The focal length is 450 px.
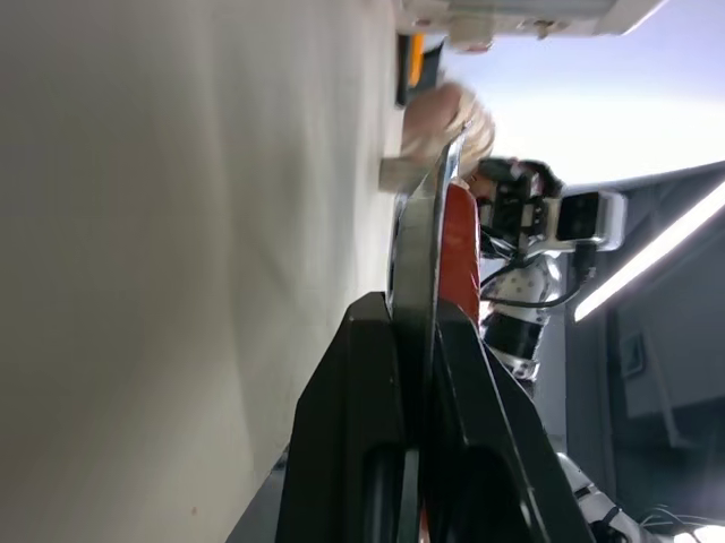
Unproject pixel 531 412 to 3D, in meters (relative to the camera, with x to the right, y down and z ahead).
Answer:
(0.024, 0.020, 0.063)

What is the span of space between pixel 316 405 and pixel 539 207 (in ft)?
1.22

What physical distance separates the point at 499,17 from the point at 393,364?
1.255 ft

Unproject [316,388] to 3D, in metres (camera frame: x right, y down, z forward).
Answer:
(-0.007, 0.017, 0.066)

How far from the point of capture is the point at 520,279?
478 mm

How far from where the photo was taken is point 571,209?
40.0 centimetres

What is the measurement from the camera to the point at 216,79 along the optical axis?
0.372 ft

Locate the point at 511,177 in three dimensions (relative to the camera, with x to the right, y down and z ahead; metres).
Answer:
(0.132, -0.086, 0.395)

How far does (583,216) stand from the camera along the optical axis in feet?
1.27

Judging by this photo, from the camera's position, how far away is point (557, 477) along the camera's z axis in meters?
0.06

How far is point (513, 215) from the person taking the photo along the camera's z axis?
40.0cm

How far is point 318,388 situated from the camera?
66 millimetres

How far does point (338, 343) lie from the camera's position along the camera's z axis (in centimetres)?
7.1

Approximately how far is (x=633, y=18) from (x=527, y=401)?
0.40 metres

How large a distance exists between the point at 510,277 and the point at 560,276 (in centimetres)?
5.0

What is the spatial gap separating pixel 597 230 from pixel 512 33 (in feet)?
0.60

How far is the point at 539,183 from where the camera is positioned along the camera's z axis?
15.92 inches
